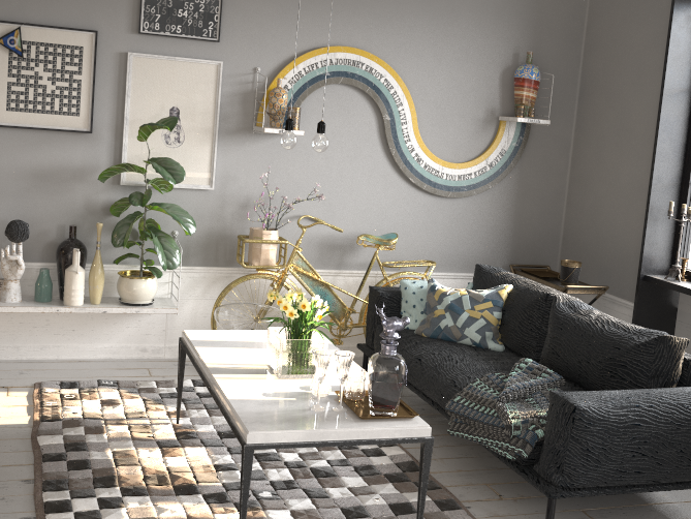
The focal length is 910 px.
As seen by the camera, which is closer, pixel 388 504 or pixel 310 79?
pixel 388 504

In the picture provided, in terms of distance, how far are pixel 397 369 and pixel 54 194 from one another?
2886mm

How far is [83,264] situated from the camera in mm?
5440

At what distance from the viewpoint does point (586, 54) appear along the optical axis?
21.1 ft

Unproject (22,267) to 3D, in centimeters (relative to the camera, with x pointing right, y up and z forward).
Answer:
(-186, -4, 526)

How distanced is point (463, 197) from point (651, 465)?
2.89 metres

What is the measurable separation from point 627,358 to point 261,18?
3.06m

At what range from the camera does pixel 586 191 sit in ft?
21.0

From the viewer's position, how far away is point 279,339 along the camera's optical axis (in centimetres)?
387

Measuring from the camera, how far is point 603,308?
20.3 ft

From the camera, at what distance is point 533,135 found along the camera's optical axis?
254 inches

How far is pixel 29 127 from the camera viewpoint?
210 inches

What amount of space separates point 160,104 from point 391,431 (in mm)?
2953

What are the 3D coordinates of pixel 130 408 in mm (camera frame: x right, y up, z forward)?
(-1123, -778, 4810)

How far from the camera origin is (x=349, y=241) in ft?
20.2

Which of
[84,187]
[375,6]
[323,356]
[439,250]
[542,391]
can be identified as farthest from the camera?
[439,250]

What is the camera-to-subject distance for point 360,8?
588 cm

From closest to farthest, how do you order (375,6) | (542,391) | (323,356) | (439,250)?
(323,356)
(542,391)
(375,6)
(439,250)

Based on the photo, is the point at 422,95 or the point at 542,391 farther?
the point at 422,95

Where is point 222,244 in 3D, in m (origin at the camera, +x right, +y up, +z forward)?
(-0.79, 0.10, 5.86)

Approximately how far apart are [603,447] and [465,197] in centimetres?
292

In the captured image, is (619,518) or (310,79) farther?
(310,79)

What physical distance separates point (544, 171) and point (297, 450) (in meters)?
3.08
